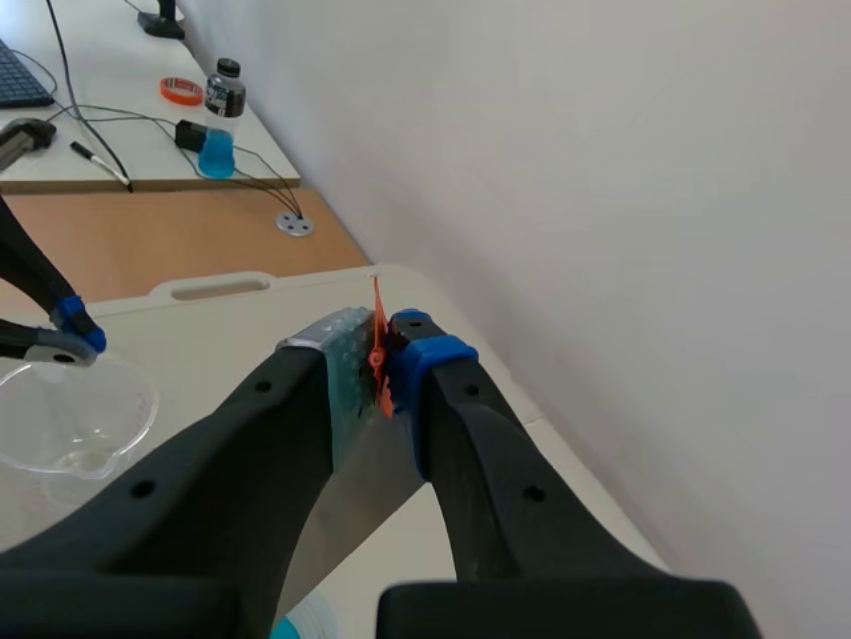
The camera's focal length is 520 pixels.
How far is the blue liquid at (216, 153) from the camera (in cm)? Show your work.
Physical size ≈ 9.1 cm
Edge pixels: (216, 129), (216, 177)
Size in the image = 177 − 129 = 48 px
Distance = focal length × physical size / size in the image = 520 × 9.1 / 48 = 98.6 cm
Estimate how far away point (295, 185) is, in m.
1.14
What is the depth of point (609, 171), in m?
0.64
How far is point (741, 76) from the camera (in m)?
0.51
